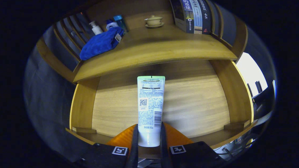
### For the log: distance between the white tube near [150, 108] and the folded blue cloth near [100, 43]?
28.1 cm

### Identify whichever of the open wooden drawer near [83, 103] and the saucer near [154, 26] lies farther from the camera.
the saucer

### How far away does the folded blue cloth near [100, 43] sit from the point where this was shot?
22.9 cm

